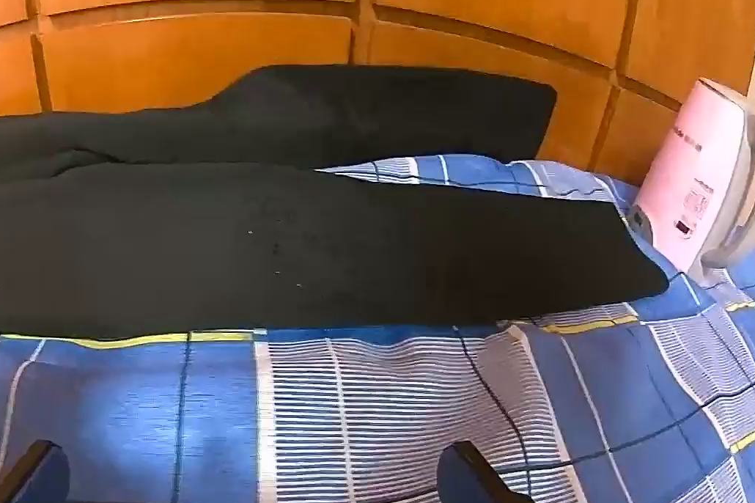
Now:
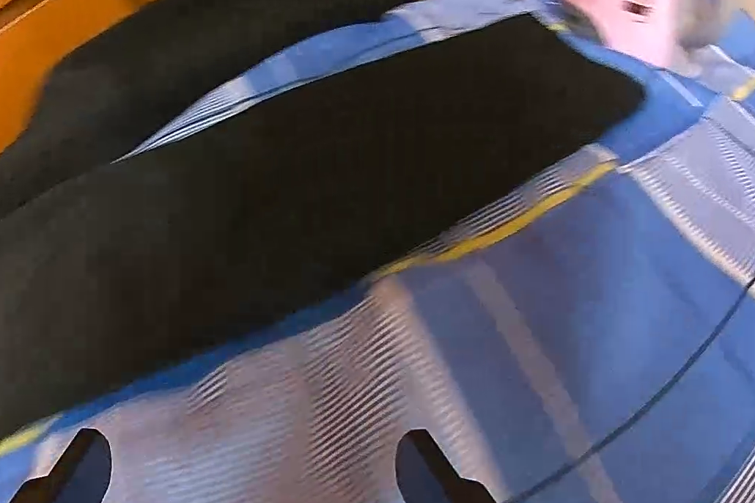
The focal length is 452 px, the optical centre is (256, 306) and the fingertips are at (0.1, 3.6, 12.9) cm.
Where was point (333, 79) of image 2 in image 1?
[479, 192]
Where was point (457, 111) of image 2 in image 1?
[557, 252]
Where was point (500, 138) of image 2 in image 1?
[579, 278]
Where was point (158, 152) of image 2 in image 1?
[356, 183]
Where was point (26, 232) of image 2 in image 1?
[223, 186]
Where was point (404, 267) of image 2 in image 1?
[521, 324]
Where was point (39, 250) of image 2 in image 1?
[243, 206]
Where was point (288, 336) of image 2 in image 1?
[450, 336]
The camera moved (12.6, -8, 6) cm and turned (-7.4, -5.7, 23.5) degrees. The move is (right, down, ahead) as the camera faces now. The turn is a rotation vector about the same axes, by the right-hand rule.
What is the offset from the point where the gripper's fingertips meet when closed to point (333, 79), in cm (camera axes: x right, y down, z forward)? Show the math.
In image 1: (479, 192)
Lens distortion: too large to triangulate
Estimated depth ≈ 27.4 cm
Right of the camera ≈ 5.2 cm
Down from the camera ≈ -15.3 cm
Offset = (right, down, depth) - fingertips = (5.2, -15.3, 27.4) - (0.1, 3.6, 12.9) = (5.1, -18.9, 14.5) cm
Would closing now pinch that exact spot? no
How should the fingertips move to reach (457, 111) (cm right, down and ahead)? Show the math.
In image 1: (557, 252)
Lens distortion: too large to triangulate
Estimated depth ≈ 22.8 cm
Right of the camera ≈ 11.8 cm
Down from the camera ≈ -11.4 cm
Offset = (right, down, depth) - fingertips = (11.8, -11.4, 22.8) - (0.1, 3.6, 12.9) = (11.7, -15.0, 9.9) cm
Would closing now pinch that exact spot? no
